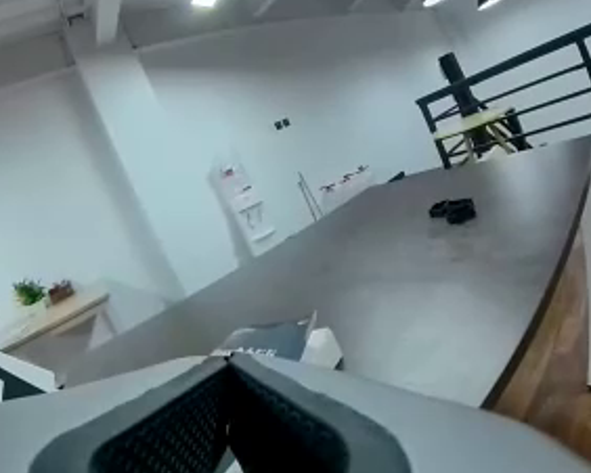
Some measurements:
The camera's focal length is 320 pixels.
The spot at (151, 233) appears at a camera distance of 103.3 in.
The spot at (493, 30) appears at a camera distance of 185.4 in.
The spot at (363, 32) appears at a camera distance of 172.5 in.
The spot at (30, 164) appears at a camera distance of 78.4 in.
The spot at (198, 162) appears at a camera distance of 113.2 in.
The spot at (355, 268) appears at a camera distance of 25.0 in.
